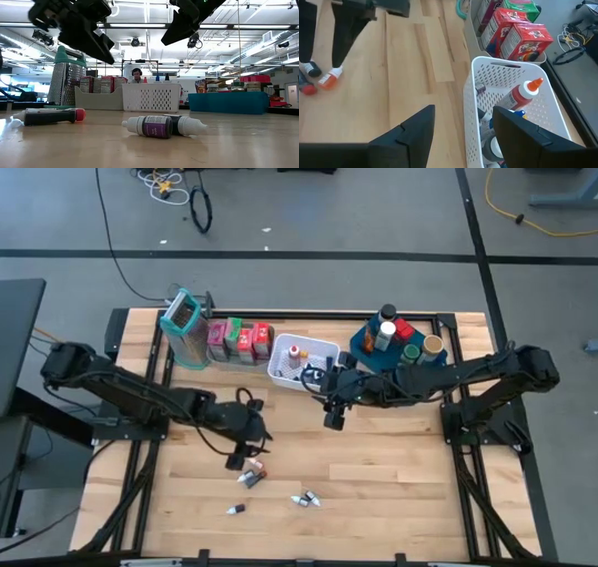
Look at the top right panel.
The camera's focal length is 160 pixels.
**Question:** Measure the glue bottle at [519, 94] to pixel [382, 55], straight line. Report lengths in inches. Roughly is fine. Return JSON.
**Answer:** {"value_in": 11}

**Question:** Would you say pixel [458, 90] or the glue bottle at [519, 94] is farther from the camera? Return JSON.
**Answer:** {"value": "pixel [458, 90]"}

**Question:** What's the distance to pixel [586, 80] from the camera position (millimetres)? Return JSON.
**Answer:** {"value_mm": 1743}

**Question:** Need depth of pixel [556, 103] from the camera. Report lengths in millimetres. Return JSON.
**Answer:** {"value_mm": 268}

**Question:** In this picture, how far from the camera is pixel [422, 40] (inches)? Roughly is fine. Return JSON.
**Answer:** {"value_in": 15}

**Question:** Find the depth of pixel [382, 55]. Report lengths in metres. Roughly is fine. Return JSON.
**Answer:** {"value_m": 0.35}

